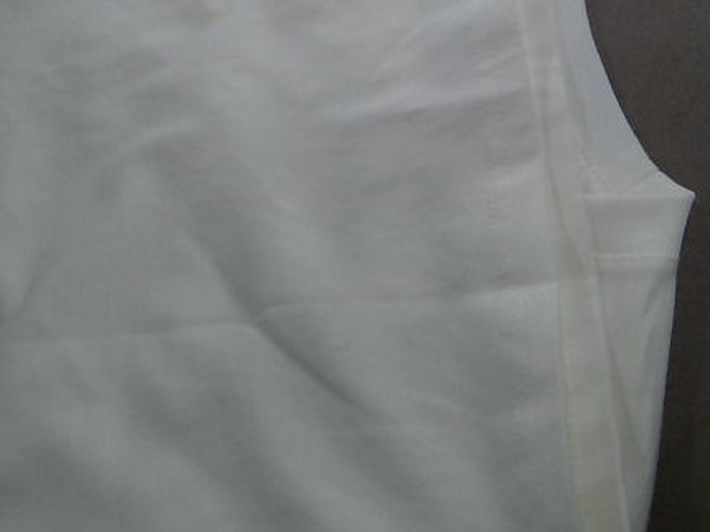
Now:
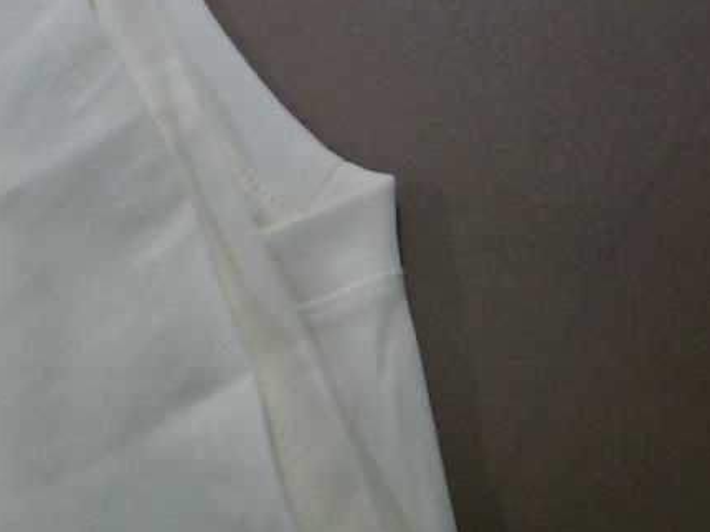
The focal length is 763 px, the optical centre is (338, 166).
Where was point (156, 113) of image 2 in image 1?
[532, 91]
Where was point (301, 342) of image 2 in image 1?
[591, 278]
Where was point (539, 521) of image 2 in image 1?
out of view
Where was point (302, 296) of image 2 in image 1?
[600, 249]
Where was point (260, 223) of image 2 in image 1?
[585, 191]
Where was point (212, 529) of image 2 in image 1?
[497, 367]
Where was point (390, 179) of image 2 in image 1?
[691, 193]
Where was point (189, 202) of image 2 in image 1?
[538, 159]
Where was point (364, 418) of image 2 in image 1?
[619, 341]
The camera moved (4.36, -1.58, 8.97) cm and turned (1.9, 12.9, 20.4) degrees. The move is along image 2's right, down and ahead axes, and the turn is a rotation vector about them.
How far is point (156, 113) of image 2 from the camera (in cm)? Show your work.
Match in image 1: (532, 91)
Lens distortion: small
Corrected for the turn = (532, 91) rotated by (-1.9, -12.9, -20.4) degrees = (327, 87)
Shift in x = 327 − 156 = 171 px
Pixels from centre = 327 − 338 = -11 px
Depth = (focal length × move right − pixels from centre × move ahead) / shift = (763 × 4.36 − (-11) × 8.97) / 171 = (3326.68 − (-98.67)) / 171 = 3425.35 / 171 = 20.0 cm
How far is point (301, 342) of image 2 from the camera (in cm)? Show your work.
Match in image 1: (591, 278)
Lens distortion: small
Corrected for the turn = (591, 278) rotated by (-1.9, -12.9, -20.4) degrees = (441, 236)
Shift in x = 441 − 301 = 140 px
Pixels from centre = 441 − 338 = 103 px
Depth = (focal length × move right − pixels from centre × move ahead) / shift = (763 × 4.36 − 103 × 8.97) / 140 = (3326.68 − 923.91) / 140 = 2402.77 / 140 = 17.2 cm
